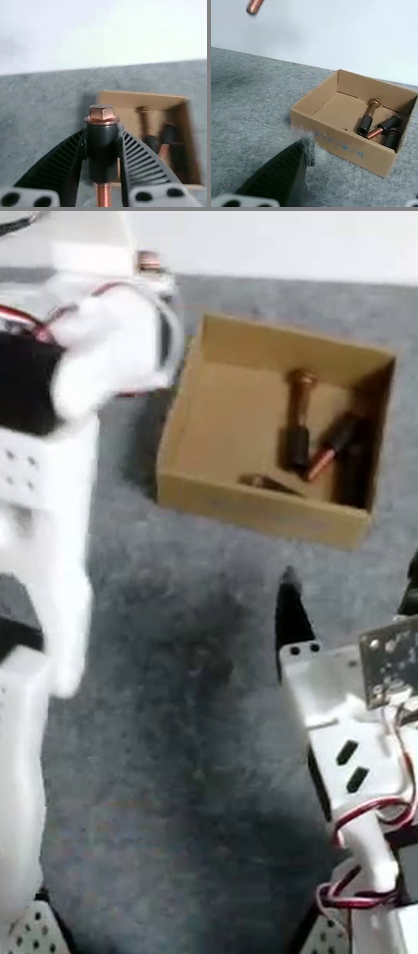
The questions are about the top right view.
How much more depth does the white wall at (359, 29) have than the box at (346, 146), in millimeters?
194
distance from camera to the surface at (334, 101), in millimeters?
384
Straight-line distance, the box at (346, 146) to the white wall at (359, 29), in millimeters?
306
What's the depth of the surface at (379, 110) in this frame, in millimeters?
371
Checking: how far is the surface at (227, 21) from my camera right now, in millimeters?
549
What distance separates the surface at (310, 89) from the camera, in millimeters?
412
Work out how far the surface at (242, 27) is from the camera's viewpoint. Use millimeters.
539
